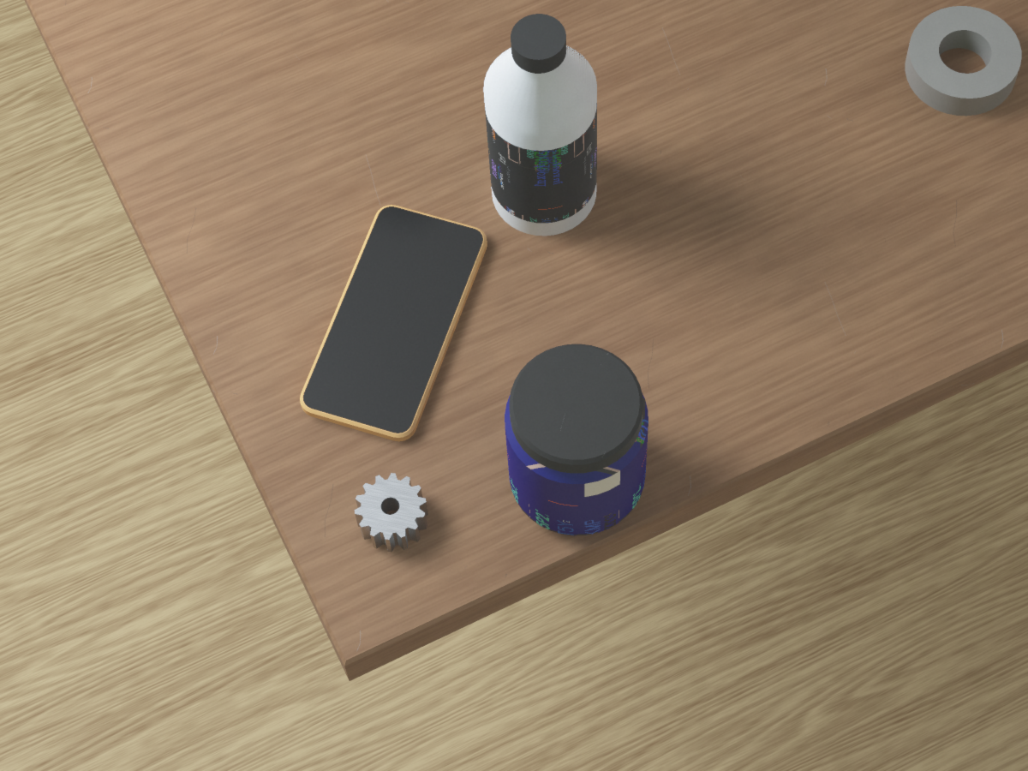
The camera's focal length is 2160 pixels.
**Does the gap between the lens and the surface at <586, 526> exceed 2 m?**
Nope

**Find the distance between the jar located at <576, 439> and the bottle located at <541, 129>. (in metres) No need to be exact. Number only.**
0.2

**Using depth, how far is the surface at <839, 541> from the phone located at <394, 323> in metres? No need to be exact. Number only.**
0.8

